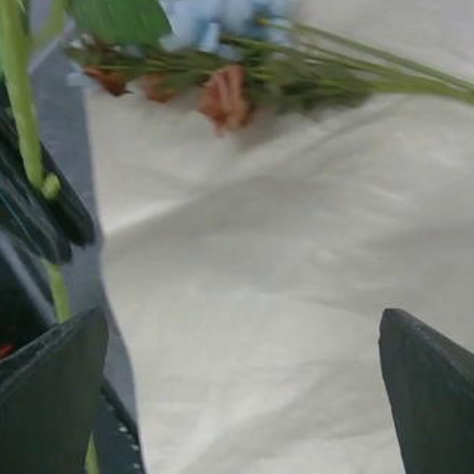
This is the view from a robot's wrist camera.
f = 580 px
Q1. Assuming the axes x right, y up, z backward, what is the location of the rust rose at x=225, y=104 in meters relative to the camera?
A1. (-0.020, 0.113, -0.472)

